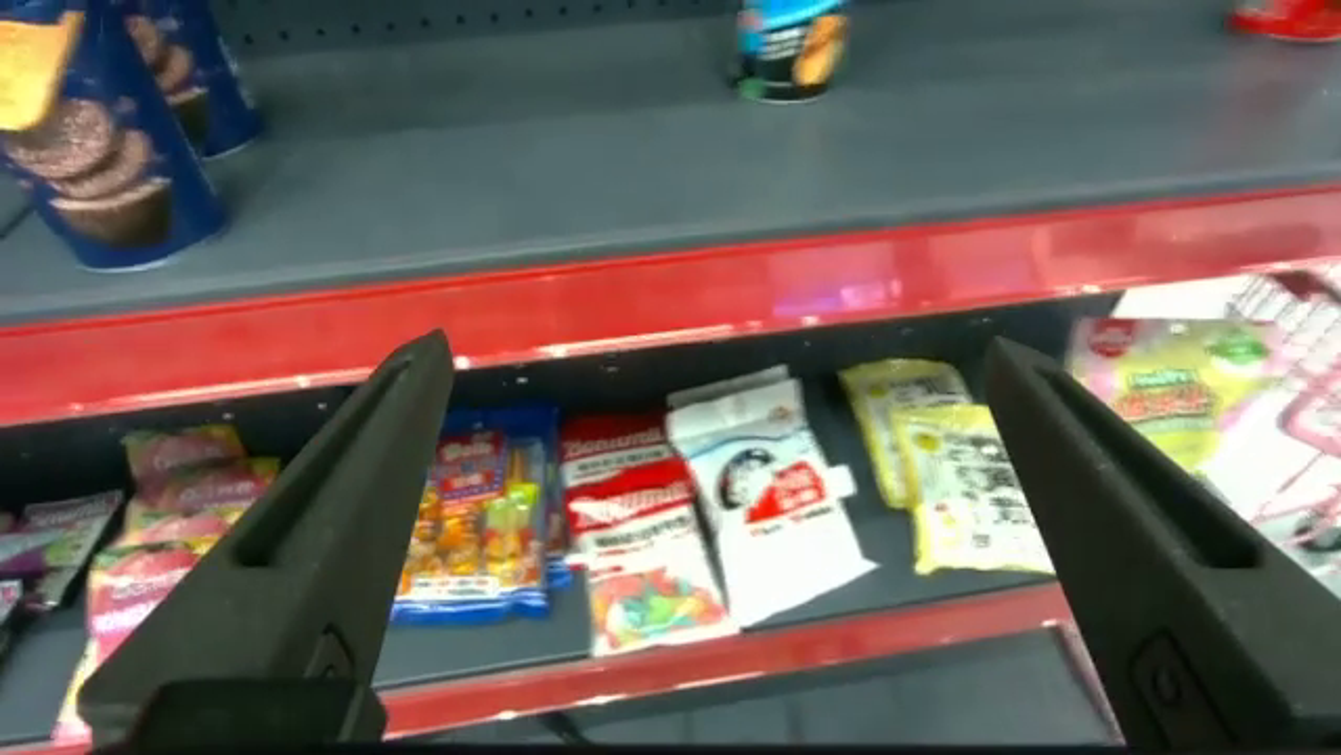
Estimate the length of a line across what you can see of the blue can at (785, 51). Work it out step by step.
Actual size ≈ 5.9 cm
Endpoints: (738, 51), (843, 51)
Apparent size = 843 − 738 = 105 px
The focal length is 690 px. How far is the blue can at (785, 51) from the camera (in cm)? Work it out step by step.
Depth = focal length × actual size / apparent size = 690 × 5.9 / 105 = 38.8 cm
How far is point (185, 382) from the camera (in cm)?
29.3
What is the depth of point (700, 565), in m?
0.63
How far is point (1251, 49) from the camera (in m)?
0.43
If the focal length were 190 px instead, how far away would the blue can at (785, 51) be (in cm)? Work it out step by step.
Depth = focal length × actual size / apparent size = 190 × 5.9 / 105 = 10.7 cm
